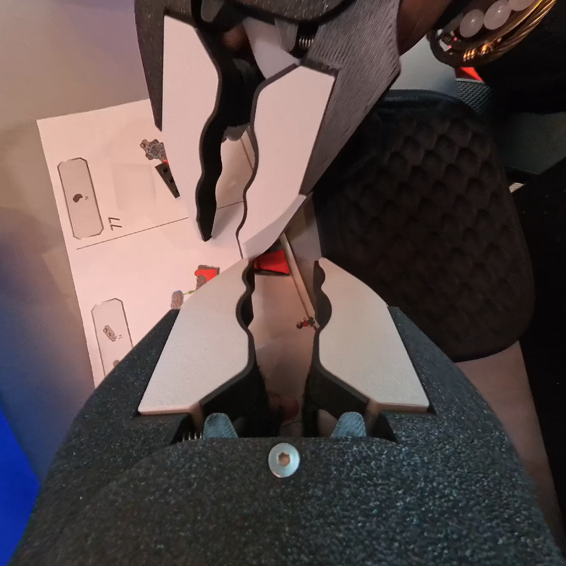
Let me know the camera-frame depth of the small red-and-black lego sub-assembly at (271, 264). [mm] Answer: 156 mm
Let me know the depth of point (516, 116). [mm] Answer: 240 mm
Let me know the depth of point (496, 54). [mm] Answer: 127 mm
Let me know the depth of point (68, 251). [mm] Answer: 154 mm
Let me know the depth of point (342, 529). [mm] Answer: 42 mm
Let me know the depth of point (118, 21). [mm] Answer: 188 mm
